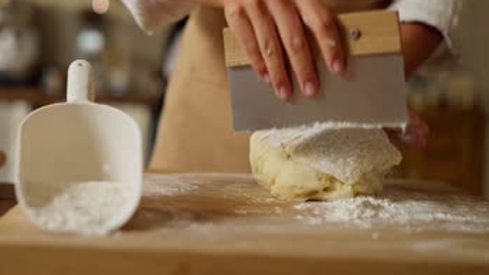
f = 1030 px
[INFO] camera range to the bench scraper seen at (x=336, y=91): 92.0 centimeters
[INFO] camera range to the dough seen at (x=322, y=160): 98.3 centimeters
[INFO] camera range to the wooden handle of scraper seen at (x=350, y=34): 89.4 centimeters
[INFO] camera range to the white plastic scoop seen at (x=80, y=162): 90.2 centimeters
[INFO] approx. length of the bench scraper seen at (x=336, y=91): 15.7 centimeters
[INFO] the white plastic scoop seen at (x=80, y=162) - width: 10.6 centimeters
